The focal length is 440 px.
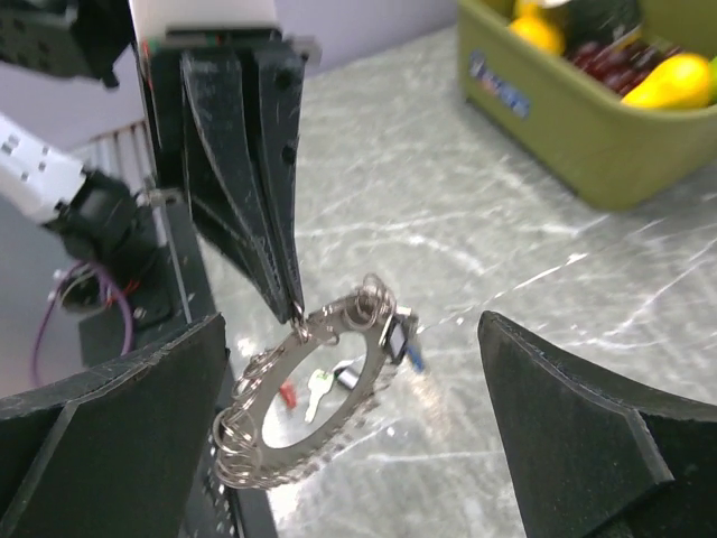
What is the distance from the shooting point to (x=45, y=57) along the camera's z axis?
25.0cm

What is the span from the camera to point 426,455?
16.74 inches

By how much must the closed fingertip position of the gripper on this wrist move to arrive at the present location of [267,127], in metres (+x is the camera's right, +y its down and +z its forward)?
(-0.039, -0.080, 0.044)

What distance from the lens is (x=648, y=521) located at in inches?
2.54

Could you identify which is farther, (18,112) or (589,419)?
(18,112)

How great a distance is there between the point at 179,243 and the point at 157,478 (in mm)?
547

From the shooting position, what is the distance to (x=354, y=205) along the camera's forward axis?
0.600 m

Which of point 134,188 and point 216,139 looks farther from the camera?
point 134,188

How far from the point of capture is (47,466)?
6.7 cm

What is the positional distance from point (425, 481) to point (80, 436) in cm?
39.4

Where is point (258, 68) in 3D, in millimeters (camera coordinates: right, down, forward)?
(-45, -82, 181)

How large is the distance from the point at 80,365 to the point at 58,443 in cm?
53.6

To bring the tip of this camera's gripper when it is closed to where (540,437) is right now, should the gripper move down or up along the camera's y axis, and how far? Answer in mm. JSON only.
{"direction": "down", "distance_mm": 20}

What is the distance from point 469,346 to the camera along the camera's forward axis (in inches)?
18.80

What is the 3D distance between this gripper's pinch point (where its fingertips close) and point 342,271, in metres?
0.399

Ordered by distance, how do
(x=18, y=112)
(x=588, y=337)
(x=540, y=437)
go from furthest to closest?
(x=18, y=112), (x=588, y=337), (x=540, y=437)

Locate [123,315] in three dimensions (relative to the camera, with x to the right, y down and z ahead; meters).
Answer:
(-0.299, 0.060, 0.538)

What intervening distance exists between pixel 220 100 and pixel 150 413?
13.0 cm

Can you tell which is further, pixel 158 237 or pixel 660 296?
pixel 158 237

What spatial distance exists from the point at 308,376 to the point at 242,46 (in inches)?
14.38

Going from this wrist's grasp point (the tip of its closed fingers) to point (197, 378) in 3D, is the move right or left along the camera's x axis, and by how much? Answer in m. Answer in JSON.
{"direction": "left", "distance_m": 0.043}

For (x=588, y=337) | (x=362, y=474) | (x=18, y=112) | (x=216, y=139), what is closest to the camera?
(x=216, y=139)

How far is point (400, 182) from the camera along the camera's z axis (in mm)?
613

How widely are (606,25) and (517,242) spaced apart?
324 millimetres

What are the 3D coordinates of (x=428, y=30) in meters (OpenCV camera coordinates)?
(0.116, -0.444, 0.825)

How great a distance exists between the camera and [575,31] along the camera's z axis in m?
0.597

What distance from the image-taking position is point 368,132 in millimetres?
673
